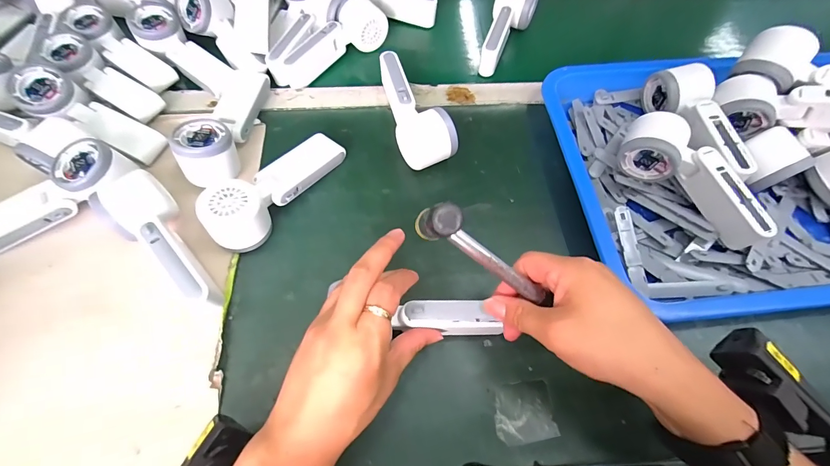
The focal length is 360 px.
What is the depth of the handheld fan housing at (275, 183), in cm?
38.1
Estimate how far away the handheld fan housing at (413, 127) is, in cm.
43.0
